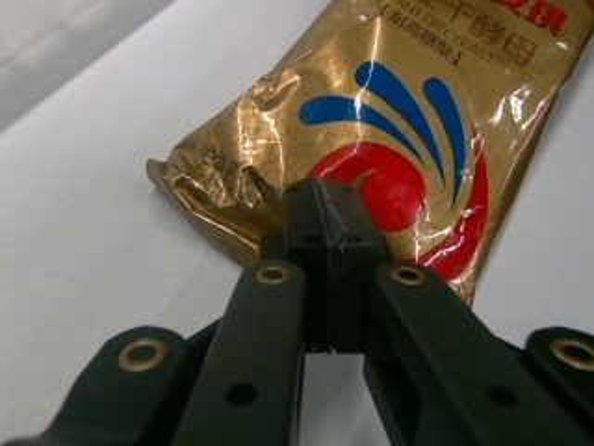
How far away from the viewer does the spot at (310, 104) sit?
10.0 cm

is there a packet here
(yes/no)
Yes

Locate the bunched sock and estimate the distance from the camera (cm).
I don't see a bunched sock.

